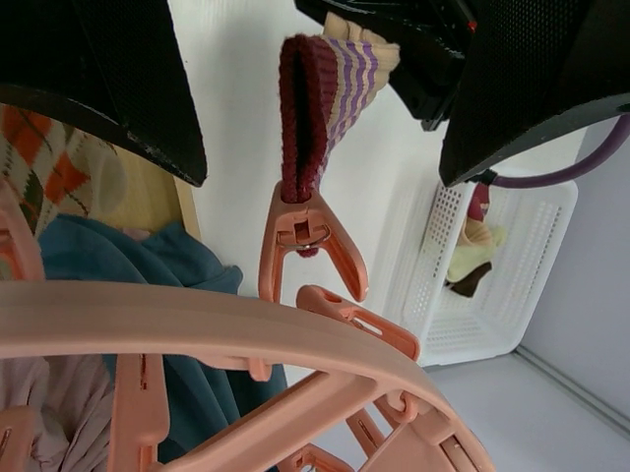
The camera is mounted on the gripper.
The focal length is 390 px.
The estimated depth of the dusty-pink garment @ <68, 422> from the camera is 32.2 centimeters.
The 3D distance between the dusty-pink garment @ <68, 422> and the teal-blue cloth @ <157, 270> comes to 16.3 centimeters.
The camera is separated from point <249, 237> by 56.0 centimeters.
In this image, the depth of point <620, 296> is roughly 79.9 centimeters.
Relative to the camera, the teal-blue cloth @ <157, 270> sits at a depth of 42.9 centimeters.
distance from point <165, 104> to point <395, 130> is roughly 52.7 centimeters
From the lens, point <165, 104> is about 11.0 centimeters away.
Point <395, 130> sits 59.4 centimeters from the camera.
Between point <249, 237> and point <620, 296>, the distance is 78.4 centimeters.
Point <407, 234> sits 68.2 centimeters from the camera.
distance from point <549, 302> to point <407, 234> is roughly 51.5 centimeters
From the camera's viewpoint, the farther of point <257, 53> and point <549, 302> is point <549, 302>.
